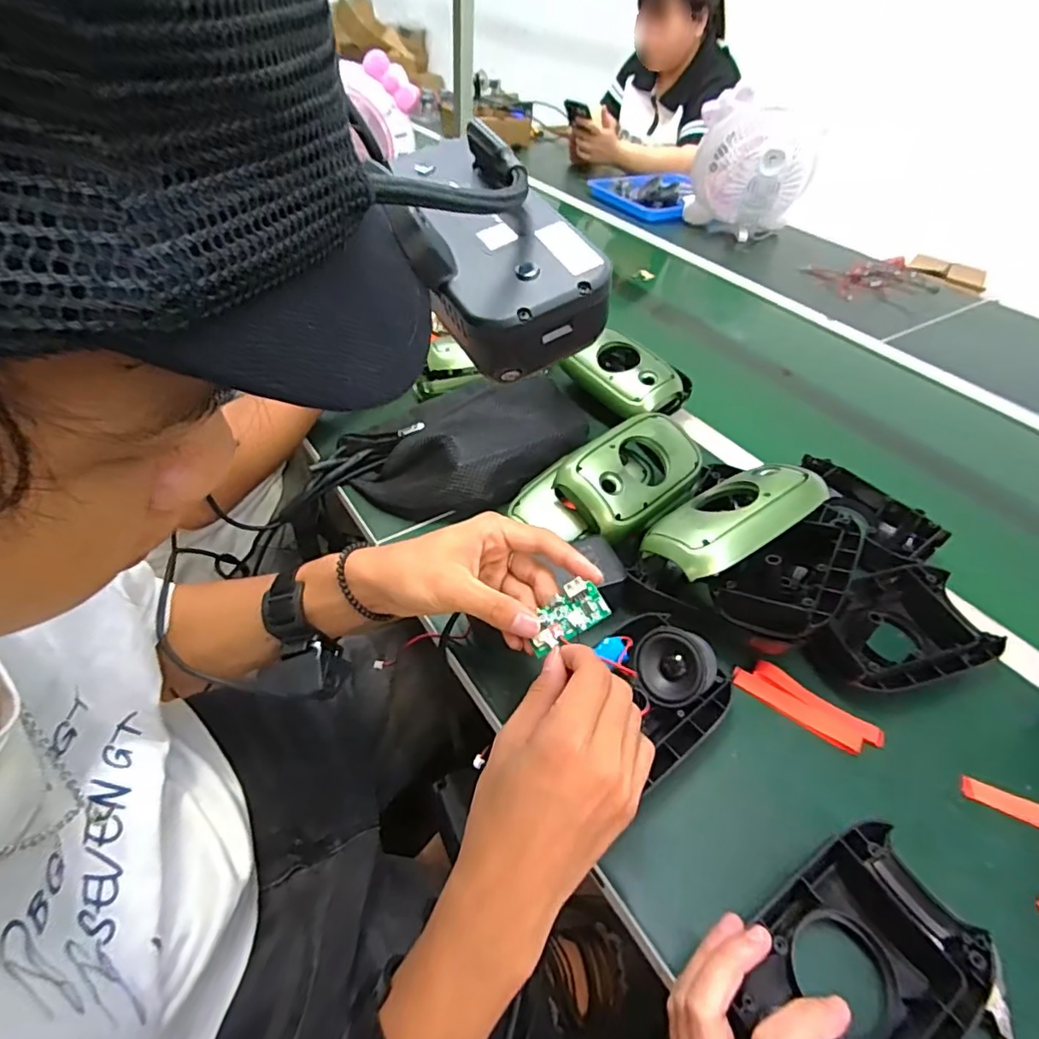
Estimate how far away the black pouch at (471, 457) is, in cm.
60.5
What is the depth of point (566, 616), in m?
0.365
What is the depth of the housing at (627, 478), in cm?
55.0
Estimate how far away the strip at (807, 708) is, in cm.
45.2
